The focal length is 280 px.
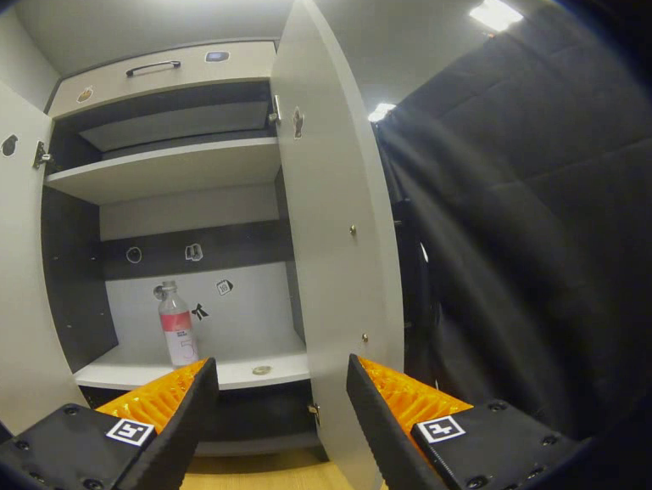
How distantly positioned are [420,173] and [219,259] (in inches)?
36.32

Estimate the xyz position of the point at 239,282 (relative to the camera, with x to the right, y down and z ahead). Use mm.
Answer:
(-226, 113, 682)

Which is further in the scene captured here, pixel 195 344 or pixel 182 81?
pixel 195 344

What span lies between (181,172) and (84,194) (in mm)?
264

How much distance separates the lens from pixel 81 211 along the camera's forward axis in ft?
1.498

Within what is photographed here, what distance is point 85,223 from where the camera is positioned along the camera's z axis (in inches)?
18.66

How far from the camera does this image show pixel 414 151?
3.689 ft

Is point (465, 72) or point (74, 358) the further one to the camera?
point (465, 72)

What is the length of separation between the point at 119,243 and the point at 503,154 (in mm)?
1227

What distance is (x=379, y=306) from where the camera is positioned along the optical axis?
0.191 meters

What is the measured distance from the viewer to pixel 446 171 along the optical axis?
978 millimetres

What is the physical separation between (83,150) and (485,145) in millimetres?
1231

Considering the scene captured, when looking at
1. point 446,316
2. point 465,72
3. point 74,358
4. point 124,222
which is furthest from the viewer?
point 446,316

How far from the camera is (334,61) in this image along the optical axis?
0.186m

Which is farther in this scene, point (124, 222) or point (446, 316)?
point (446, 316)

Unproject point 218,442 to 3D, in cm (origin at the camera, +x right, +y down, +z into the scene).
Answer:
(-24.1, 57.1, 46.8)

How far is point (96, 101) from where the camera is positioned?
308 mm

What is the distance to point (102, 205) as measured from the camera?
555 millimetres

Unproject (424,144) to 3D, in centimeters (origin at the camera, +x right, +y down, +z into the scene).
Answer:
(44.6, -48.8, 106.1)

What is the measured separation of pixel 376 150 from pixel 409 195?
42.21 inches

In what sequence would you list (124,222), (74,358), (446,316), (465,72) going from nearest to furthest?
(74,358)
(124,222)
(465,72)
(446,316)

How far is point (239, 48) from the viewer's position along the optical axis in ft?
1.300

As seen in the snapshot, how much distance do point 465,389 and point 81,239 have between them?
141.2 cm
